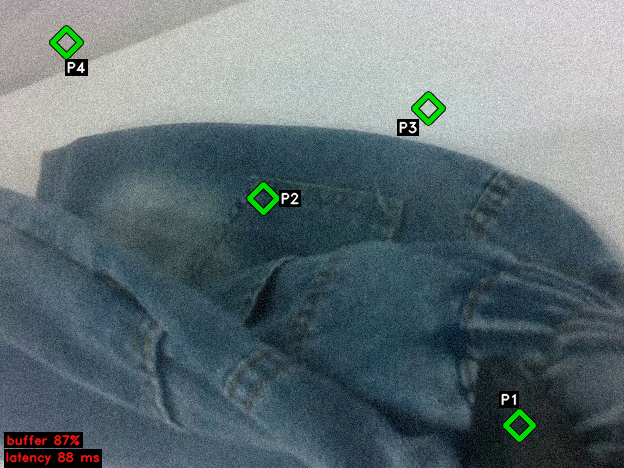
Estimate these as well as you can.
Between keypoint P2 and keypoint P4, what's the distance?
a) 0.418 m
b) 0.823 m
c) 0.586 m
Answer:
a
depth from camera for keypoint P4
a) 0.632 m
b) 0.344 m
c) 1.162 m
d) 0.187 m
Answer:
a
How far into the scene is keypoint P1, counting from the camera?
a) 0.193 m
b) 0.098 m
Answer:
b
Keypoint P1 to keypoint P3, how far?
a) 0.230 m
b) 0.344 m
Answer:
a
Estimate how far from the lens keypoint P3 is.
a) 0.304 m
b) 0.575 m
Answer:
a
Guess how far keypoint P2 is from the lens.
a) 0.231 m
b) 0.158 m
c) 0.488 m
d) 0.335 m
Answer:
d
